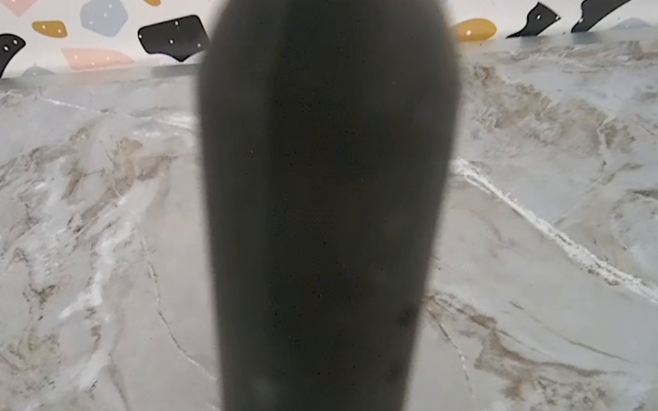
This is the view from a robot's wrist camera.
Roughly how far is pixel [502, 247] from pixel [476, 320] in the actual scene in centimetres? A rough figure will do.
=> 5
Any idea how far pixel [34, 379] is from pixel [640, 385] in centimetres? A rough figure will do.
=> 31
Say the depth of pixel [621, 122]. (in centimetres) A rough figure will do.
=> 39
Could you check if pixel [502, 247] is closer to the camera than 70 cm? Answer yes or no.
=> yes
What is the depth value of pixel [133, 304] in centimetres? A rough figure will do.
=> 31
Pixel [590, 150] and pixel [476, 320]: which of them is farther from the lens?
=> pixel [590, 150]
